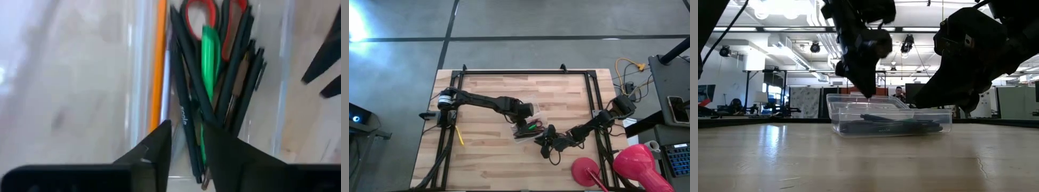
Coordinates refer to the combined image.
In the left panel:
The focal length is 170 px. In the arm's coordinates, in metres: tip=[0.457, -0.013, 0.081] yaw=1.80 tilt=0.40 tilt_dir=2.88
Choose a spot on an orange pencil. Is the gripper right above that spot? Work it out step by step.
Orange pencil: pixel (157, 70)
Spot straight below the gripper: (170, 117)
Error right in the picture ≈ -0.013 m
Error up in the picture ≈ 0.046 m
Picture right, in the arm's axes = (cos(yaw), sin(yaw)) = (cos(1.80), sin(1.80)) = (-0.227, 0.974)
Picture up, in the arm's axes = (-sin(yaw), cos(yaw)) = (-0.974, -0.227)
Move = error right × picture right + error up × picture up = -0.013 × (-0.227, 0.974) + 0.046 × (-0.974, -0.227) = (-0.042, -0.023) m
Target = tip + move = (0.457, -0.013) + (-0.042, -0.023) = (0.415, -0.036) m
Distance to move = √((-0.042)² + (-0.023)²) = 0.048 m
Lined up (within 0.02 m)? 0.048 ≥ 0.02, so no
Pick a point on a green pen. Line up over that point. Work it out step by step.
Green pen: pixel (209, 53)
Spot straight below the gripper: (170, 117)
Error right in the picture ≈ 0.032 m
Error up in the picture ≈ 0.059 m
Picture right, in the arm's axes = (cos(yaw), sin(yaw)) = (cos(1.80), sin(1.80)) = (-0.227, 0.974)
Picture up, in the arm's axes = (-sin(yaw), cos(yaw)) = (-0.974, -0.227)
Move = error right × picture right + error up × picture up = 0.032 × (-0.227, 0.974) + 0.059 × (-0.974, -0.227) = (-0.065, 0.018) m
Target = tip + move = (0.457, -0.013) + (-0.065, 0.018) = (0.392, 0.005) m
Distance to move = √((-0.065)² + 0.018²) = 0.067 m
Lined up already (within 0.02 m)? 0.067 ≥ 0.02, so no
